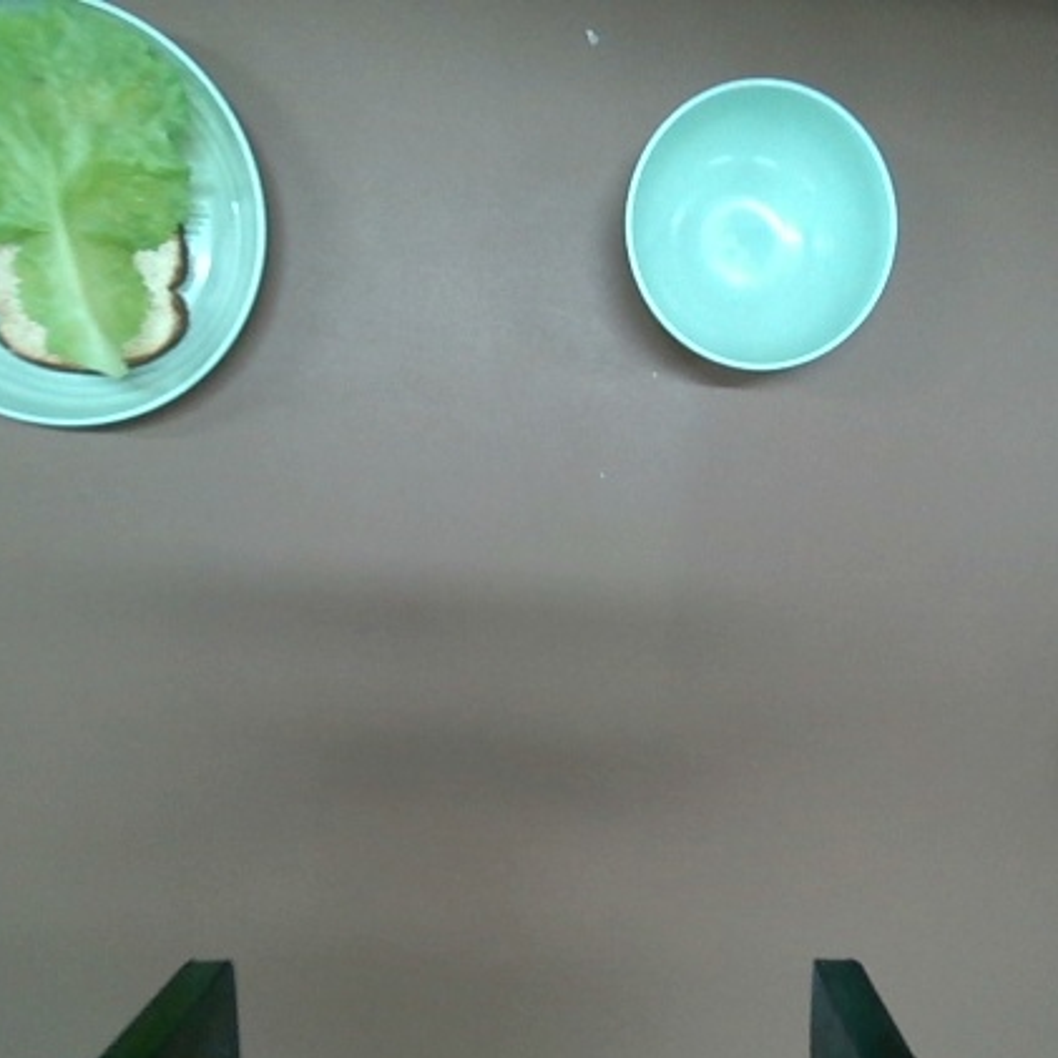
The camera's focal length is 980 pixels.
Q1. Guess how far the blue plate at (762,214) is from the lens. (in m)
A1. 0.505 m.

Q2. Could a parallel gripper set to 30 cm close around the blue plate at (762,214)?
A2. Yes.

